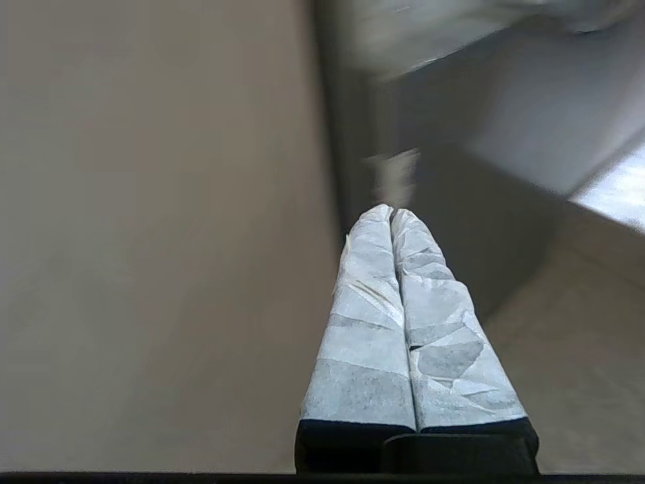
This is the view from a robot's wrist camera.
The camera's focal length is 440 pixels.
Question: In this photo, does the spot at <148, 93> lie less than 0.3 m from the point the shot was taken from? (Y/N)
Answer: N

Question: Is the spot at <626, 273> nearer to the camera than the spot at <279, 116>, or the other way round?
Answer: The spot at <279, 116>

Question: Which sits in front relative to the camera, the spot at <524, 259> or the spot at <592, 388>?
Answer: The spot at <592, 388>

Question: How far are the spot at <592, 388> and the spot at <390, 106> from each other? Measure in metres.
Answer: 0.859 m

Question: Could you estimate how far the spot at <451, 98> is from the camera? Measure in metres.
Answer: 0.573 m

